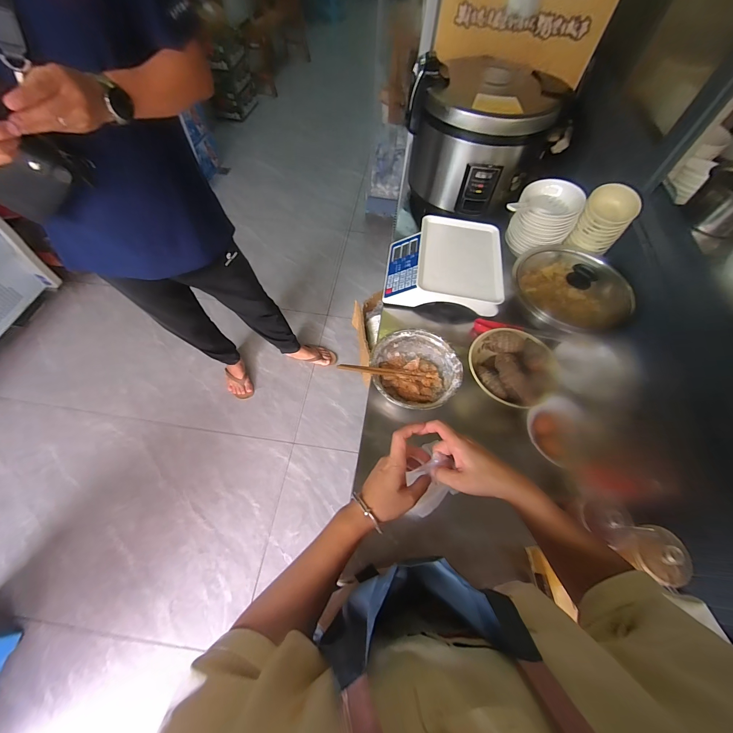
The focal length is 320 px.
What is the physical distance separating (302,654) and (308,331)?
58.38 inches

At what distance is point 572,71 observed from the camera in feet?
3.186

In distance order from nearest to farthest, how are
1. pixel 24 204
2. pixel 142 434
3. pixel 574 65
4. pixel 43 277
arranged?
pixel 24 204 < pixel 574 65 < pixel 142 434 < pixel 43 277

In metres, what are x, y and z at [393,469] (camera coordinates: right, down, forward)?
(0.034, 0.131, 0.401)

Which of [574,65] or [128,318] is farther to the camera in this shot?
[128,318]

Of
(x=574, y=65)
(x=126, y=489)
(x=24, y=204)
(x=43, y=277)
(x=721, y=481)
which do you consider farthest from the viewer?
(x=43, y=277)

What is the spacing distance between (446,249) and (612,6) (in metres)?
0.764

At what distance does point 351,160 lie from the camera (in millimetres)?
2326

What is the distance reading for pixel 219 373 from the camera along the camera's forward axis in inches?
62.18

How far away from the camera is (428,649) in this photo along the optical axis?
0.251 meters

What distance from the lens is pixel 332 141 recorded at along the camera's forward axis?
2409mm

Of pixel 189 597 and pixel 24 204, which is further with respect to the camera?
pixel 189 597

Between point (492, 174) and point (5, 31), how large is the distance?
0.962m

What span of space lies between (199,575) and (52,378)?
1.236m

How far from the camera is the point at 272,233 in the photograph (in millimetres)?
2008

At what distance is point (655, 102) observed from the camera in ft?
2.929

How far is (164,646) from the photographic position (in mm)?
1083

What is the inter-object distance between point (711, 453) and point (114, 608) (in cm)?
171.9

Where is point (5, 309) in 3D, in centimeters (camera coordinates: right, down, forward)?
(-179.7, -28.2, 157.2)

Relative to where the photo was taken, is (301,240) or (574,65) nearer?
(574,65)

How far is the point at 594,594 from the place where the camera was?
353mm

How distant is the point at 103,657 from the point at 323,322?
5.030ft

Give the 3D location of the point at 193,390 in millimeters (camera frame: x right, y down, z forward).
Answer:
(-849, 118, 1546)
